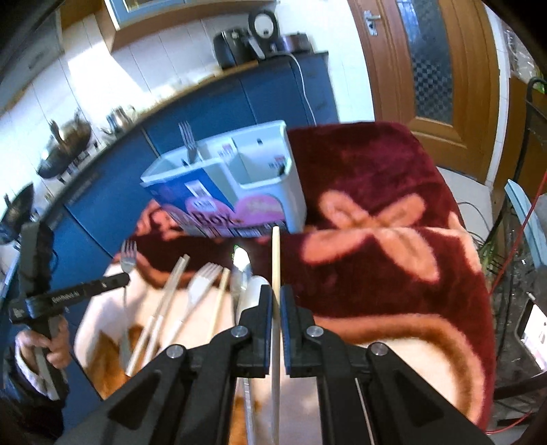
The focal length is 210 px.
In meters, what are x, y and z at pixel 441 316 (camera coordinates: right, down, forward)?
(0.139, 0.066, 0.123)

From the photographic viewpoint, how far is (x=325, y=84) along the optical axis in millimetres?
1107

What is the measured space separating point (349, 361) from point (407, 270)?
5.52 inches

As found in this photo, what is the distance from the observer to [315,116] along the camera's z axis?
1.159 metres

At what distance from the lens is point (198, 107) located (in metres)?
0.659

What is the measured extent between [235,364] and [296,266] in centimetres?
14.7

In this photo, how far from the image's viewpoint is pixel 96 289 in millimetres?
172

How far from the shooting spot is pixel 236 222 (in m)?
0.239

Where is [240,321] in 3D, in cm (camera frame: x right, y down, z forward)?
(-1.5, 3.8, 8.9)

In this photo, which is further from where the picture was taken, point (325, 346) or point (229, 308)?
point (229, 308)

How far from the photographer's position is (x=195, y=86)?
1.954 ft

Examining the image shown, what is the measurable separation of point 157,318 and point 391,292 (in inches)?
10.07

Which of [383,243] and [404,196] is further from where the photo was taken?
[404,196]

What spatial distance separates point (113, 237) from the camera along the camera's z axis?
0.602 meters

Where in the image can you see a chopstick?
[275,253]

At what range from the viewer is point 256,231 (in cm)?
25.0

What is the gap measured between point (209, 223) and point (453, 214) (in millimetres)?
315

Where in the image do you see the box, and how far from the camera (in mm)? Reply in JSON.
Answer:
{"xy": [219, 178], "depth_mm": 187}

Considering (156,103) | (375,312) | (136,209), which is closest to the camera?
(375,312)
